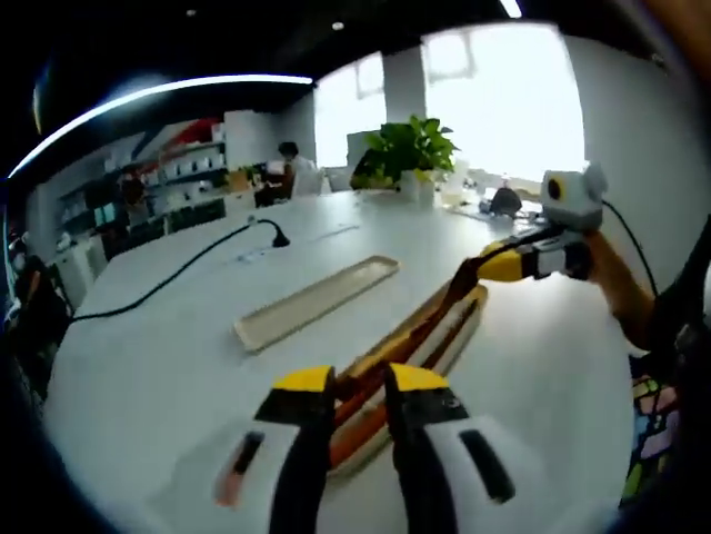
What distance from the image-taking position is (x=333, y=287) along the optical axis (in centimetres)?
29.4

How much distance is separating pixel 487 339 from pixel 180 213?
3944 millimetres

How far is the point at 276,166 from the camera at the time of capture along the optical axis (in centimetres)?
278.7

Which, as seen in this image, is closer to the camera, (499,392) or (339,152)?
(499,392)

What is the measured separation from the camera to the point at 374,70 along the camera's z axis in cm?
244.7

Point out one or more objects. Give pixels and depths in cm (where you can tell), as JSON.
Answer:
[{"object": "case lid", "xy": [314, 302], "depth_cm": 26.4}, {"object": "wooden spoon", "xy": [409, 336], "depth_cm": 19.1}, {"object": "black cable", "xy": [167, 278]}, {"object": "white table", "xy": [144, 367]}, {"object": "cutlery case", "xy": [461, 328], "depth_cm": 20.7}, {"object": "potted plant", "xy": [408, 150], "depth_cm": 83.6}]

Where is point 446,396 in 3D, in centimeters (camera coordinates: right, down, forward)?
(3.1, 4.9, 7.1)

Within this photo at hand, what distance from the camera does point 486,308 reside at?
234 mm

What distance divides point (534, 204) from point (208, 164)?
4.952 metres

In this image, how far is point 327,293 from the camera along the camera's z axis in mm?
283

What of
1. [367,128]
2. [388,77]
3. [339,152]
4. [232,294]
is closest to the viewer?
[232,294]

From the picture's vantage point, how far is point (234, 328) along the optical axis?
21.4 centimetres

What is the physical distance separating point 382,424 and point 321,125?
14.149 ft

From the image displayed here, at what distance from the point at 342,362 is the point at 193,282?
0.302 meters

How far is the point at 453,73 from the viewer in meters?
1.811

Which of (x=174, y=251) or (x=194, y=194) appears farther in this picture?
(x=194, y=194)

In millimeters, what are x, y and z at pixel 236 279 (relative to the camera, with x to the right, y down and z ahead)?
(-193, 25, 319)

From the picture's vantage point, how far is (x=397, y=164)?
2.861ft
